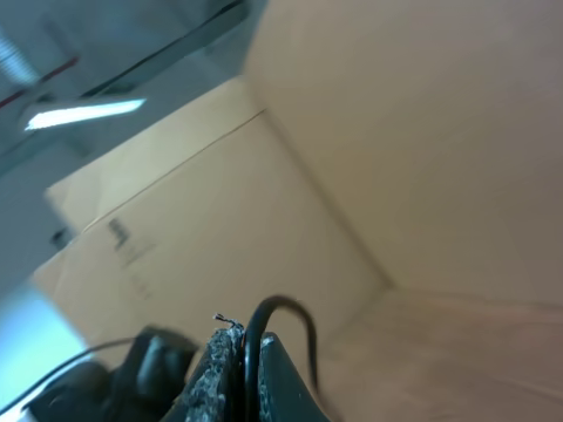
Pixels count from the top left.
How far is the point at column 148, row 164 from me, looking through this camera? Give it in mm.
~1012 millimeters.
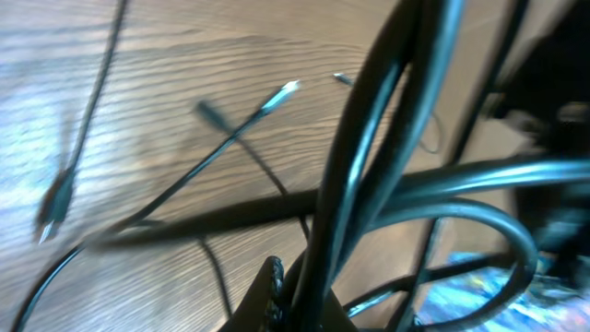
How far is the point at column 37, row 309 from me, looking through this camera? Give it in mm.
~194 millimeters.
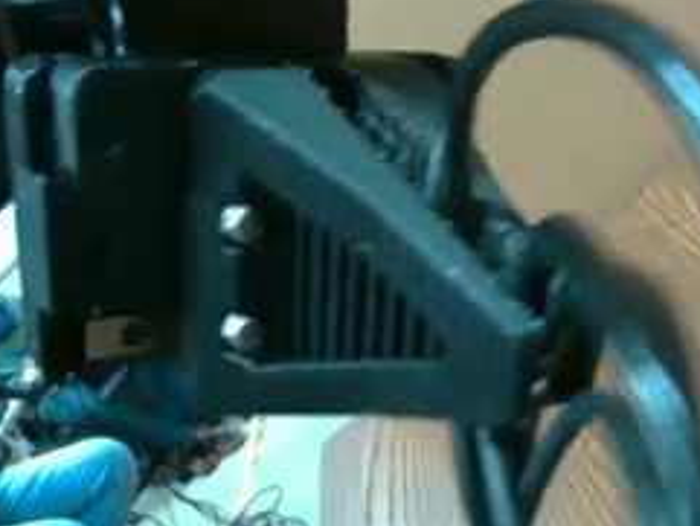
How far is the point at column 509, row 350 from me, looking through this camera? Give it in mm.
~133 millimeters.
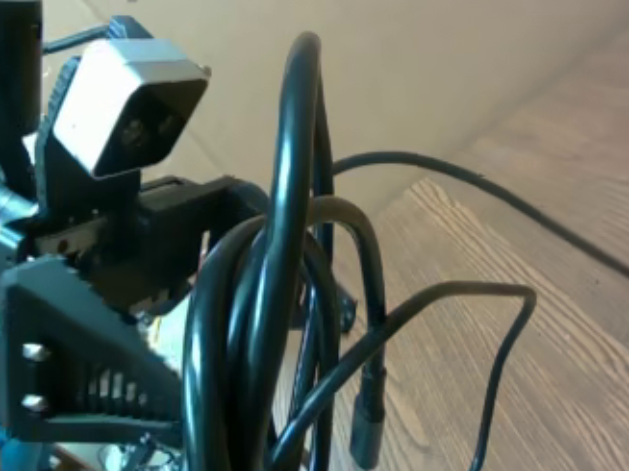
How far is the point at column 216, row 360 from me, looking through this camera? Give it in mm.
~81 millimeters.
